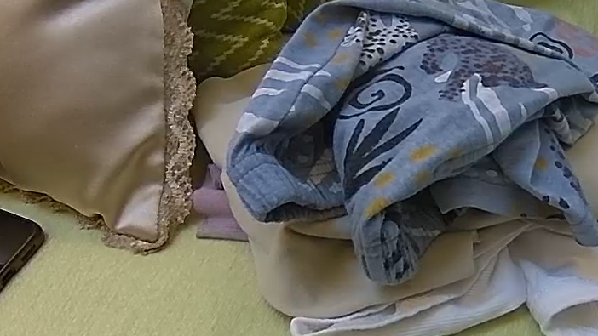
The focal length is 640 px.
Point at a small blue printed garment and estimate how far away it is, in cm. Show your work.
Position in the image: (409, 105)
Endpoints: (267, 70), (584, 196)
Apparent size = sqrt((584 - 267)^2 + (196 - 70)^2) = 341 px
Actual size ≈ 15.1 cm
Distance = focal length * actual size / apparent size = 640 * 15.1 / 341 = 28.3 cm
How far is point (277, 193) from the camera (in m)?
0.242
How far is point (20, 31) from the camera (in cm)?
29.2
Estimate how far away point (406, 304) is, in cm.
27.7
